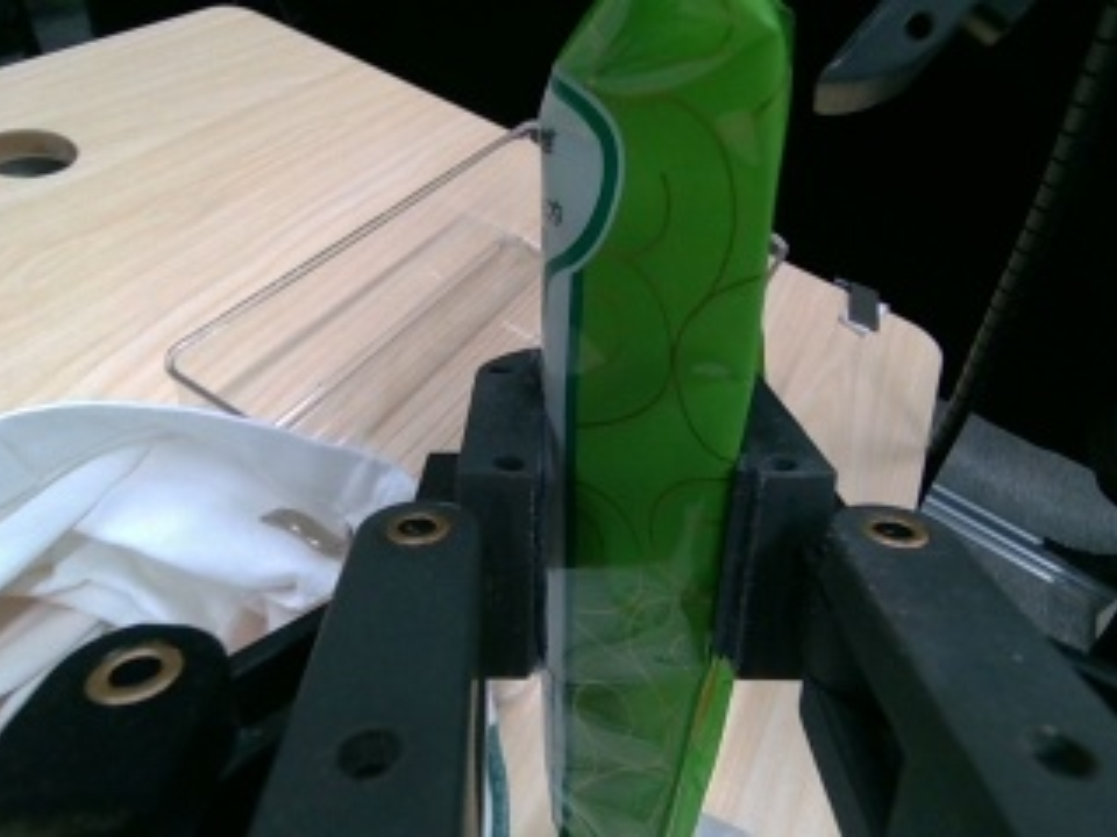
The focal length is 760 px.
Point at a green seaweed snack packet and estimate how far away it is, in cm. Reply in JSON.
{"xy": [668, 92], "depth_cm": 6.8}
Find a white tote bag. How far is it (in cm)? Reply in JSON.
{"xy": [40, 528], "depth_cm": 21.0}
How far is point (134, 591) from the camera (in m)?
0.234
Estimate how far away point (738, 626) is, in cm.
8.9
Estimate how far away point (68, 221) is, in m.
0.387
